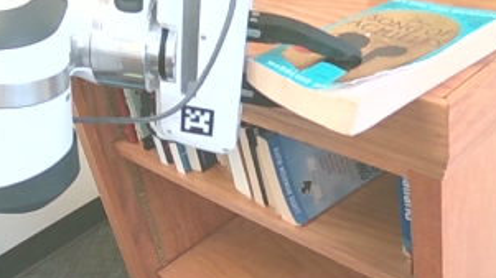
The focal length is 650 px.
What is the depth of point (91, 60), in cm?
55.1
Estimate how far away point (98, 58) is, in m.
0.54
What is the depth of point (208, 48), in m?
0.55
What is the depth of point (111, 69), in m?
0.55
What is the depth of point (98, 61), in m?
0.54
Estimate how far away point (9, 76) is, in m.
0.46
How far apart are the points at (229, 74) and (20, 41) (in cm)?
17.7
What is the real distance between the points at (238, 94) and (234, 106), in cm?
1.2
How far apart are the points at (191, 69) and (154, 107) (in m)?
0.07
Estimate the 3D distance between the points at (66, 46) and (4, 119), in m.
0.07
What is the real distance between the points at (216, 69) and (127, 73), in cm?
7.6
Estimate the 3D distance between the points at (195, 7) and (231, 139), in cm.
13.2
